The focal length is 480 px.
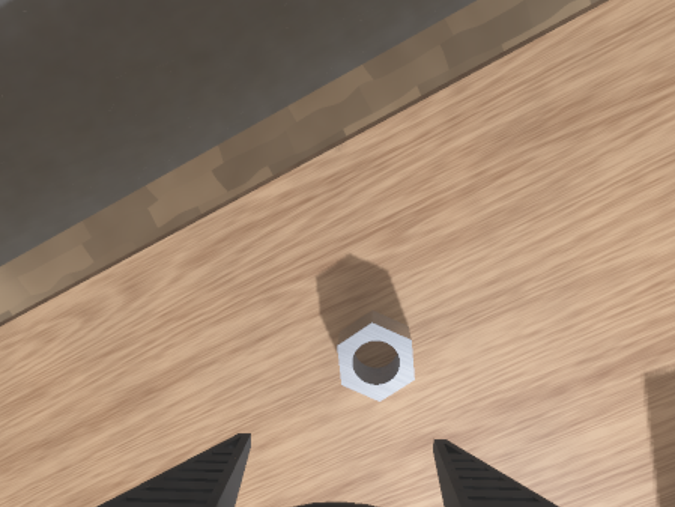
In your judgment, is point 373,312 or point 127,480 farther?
point 127,480

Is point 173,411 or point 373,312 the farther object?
point 173,411

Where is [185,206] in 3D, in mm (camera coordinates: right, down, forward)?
(-366, -112, 1171)

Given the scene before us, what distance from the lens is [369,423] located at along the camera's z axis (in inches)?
9.08

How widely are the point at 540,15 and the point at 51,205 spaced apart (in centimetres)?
104.9

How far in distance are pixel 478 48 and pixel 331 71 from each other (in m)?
0.339

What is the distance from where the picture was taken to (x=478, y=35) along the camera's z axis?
1045mm

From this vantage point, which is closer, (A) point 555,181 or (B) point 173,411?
(A) point 555,181

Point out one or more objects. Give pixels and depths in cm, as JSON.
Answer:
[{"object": "nut", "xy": [376, 376], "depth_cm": 21.5}]

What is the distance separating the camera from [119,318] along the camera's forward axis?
8.99 inches

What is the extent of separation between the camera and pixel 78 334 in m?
0.232

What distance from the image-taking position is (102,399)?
0.238m

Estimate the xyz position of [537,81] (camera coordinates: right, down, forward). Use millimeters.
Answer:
(81, -69, 194)

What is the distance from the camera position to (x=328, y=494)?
0.240m

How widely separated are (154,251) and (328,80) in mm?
919

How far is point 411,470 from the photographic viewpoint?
0.234 meters

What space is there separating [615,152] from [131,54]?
1.387 feet

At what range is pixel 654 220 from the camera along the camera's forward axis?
201mm
